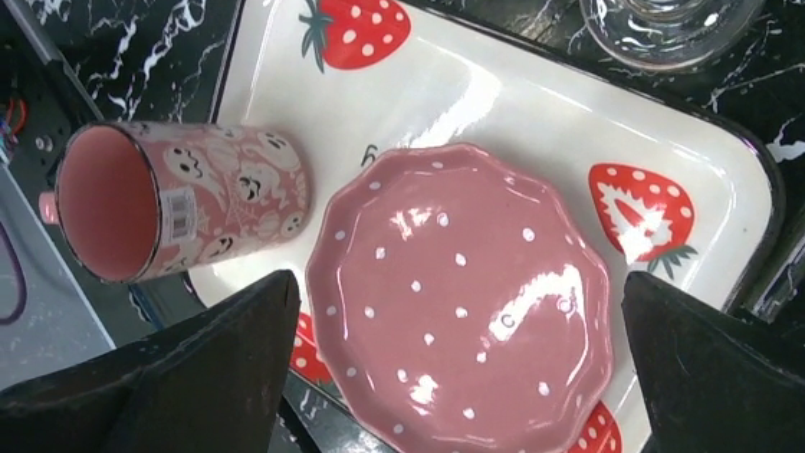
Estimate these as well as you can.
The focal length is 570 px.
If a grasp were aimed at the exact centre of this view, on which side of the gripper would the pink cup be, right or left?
left
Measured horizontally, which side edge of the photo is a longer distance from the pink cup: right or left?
right
